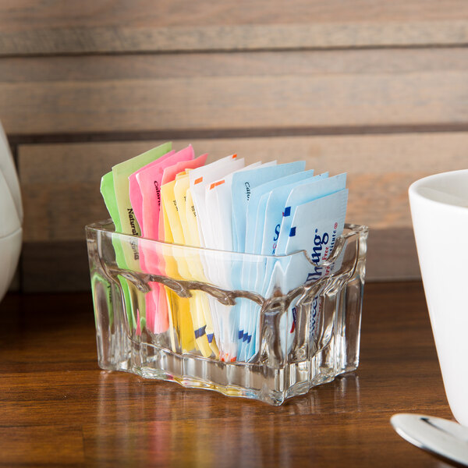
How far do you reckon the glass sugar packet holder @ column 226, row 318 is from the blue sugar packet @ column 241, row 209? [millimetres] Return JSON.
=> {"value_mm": 39}
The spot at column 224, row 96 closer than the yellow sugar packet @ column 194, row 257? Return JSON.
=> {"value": false}
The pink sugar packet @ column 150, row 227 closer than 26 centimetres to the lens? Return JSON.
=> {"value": false}
